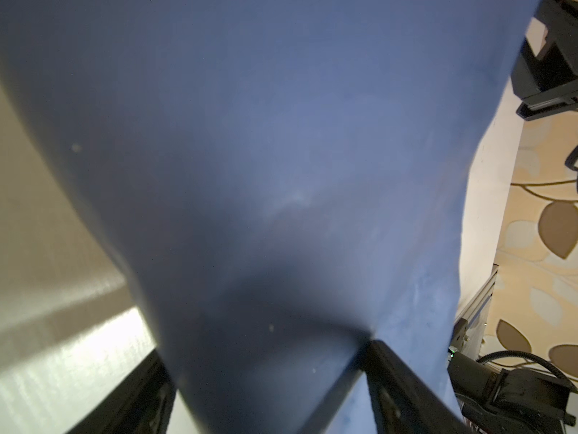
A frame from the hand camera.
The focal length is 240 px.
[INFO] depth to the point at x=64, y=209 (millimeters): 83
[INFO] which nearer the point at x=473, y=235 vs the point at x=463, y=400: point at x=463, y=400
[INFO] camera distance difference the point at x=495, y=395 vs the point at x=72, y=214 (millimeters): 266
[INFO] the point at x=40, y=322 distance from lens (millimeters): 85
[INFO] line length the point at x=72, y=214 to the point at x=473, y=235 (millimeters): 520
[INFO] measured depth of the point at x=21, y=330 (millimeters): 82
